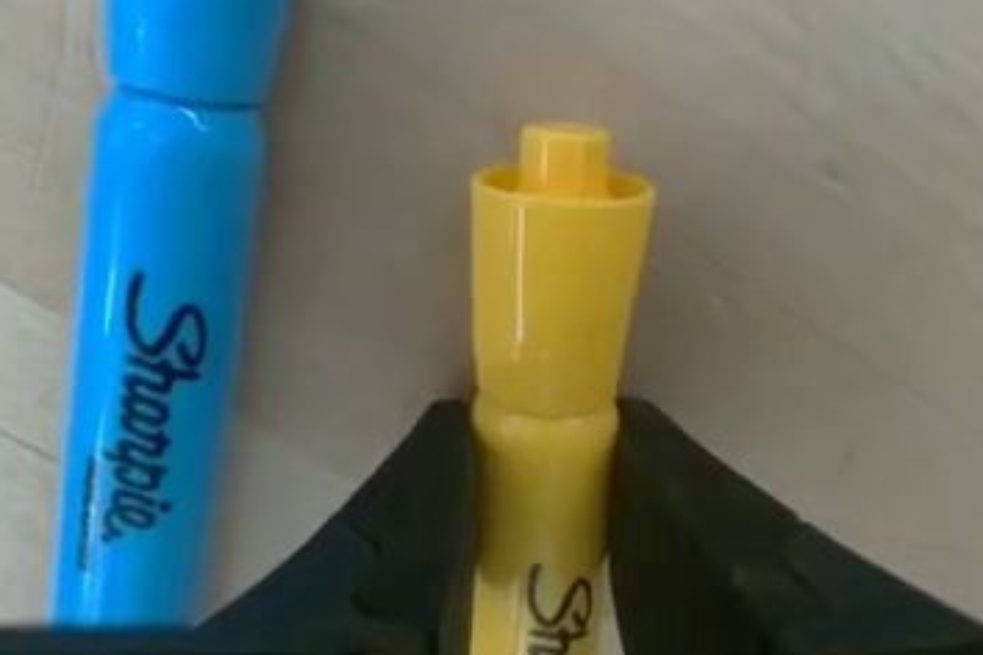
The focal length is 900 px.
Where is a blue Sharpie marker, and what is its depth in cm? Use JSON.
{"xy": [176, 226], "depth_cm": 8.5}
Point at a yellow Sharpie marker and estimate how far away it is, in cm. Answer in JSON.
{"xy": [548, 376], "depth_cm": 9.3}
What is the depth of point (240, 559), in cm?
11.4
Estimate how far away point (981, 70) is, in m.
0.094
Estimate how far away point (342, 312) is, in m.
0.104
